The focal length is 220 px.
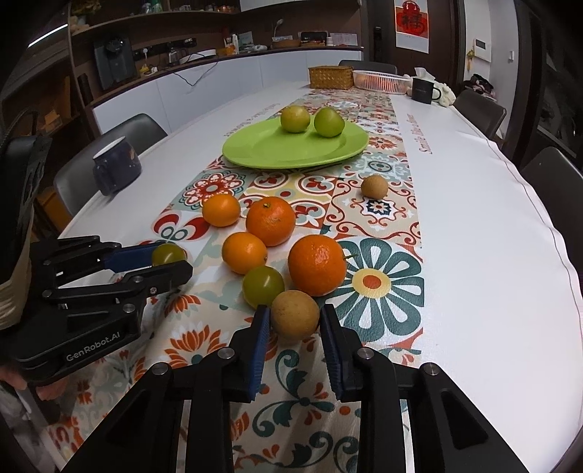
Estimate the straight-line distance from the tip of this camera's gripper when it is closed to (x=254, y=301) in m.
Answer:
0.030

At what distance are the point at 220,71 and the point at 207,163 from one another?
1.390m

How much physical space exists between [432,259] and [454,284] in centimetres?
3.0

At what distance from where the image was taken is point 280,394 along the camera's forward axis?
0.114 meters

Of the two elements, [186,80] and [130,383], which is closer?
[130,383]

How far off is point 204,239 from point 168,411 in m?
0.175

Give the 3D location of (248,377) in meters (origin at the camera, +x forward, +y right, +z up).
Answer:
(0.065, -0.016, -0.042)

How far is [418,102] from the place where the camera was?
1.966 ft

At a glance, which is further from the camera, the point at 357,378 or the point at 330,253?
the point at 330,253

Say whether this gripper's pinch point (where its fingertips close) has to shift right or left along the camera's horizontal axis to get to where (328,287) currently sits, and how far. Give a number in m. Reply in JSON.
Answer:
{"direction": "right", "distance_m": 0.020}

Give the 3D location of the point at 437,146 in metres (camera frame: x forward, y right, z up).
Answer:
(0.323, 0.265, 0.194)

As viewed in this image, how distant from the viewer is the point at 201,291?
166 mm

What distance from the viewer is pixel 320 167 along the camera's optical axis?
27.3 cm

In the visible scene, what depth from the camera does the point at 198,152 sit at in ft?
1.187

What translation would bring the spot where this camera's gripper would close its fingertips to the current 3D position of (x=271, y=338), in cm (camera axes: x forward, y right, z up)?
(0.9, -1.6, -2.1)

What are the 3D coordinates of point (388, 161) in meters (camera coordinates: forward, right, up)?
(0.279, 0.131, 0.126)

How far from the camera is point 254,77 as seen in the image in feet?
4.822

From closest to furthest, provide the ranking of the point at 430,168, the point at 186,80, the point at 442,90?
the point at 430,168
the point at 442,90
the point at 186,80

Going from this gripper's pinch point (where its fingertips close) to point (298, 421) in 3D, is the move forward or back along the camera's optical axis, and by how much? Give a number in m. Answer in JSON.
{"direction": "back", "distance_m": 0.028}

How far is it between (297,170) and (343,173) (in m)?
0.057

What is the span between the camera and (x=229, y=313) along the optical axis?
0.501 feet

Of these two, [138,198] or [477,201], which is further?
[138,198]

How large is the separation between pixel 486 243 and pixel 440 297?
102mm

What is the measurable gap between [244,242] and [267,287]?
3.9cm

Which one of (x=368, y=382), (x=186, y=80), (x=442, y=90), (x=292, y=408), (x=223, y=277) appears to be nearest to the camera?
(x=368, y=382)

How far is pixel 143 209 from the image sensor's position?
0.851 feet

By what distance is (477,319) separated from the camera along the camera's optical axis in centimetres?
12.5
